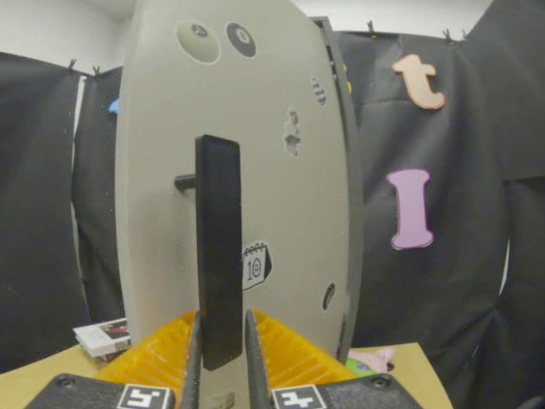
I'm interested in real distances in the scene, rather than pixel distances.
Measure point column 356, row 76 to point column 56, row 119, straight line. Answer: 1323 millimetres
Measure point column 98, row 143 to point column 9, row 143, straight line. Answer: 436 millimetres
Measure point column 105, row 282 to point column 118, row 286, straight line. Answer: 80 millimetres
